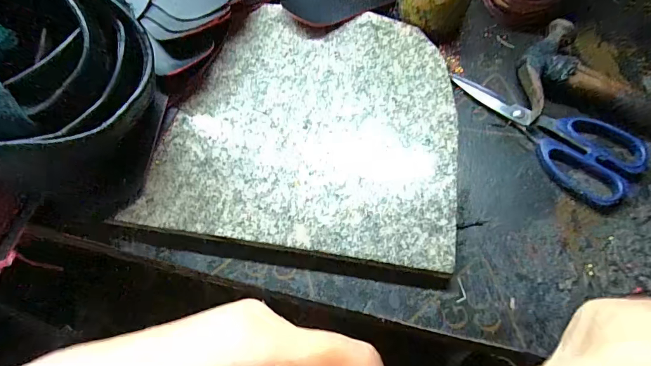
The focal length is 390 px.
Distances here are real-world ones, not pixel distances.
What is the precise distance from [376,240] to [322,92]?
158mm

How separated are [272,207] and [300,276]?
2.53 inches

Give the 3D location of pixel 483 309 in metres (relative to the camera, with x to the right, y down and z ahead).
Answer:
(0.125, 0.101, 0.315)

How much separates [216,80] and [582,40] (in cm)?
39.2

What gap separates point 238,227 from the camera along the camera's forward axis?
13.03 inches

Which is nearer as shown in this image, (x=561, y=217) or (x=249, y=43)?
(x=561, y=217)

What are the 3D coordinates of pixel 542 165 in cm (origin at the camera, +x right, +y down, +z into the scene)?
(19.9, -1.6, 36.5)

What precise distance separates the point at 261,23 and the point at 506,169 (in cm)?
29.6

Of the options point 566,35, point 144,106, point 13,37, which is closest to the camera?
point 13,37

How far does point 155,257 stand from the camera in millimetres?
344

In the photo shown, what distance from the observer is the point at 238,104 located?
384 millimetres

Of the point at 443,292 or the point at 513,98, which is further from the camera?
the point at 513,98

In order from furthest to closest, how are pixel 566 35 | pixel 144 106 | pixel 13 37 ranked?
pixel 566 35
pixel 144 106
pixel 13 37

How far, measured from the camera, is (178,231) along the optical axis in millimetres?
333

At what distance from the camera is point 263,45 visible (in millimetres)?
415

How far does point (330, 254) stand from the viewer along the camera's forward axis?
32.1 cm

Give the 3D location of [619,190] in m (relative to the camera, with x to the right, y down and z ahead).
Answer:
(0.254, 0.007, 0.346)

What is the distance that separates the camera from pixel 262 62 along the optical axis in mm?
405

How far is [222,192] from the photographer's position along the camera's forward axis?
0.345 metres

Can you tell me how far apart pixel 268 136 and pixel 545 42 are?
0.292 metres

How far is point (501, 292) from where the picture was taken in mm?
320

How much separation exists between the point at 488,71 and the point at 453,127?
0.100m

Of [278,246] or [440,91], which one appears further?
[440,91]
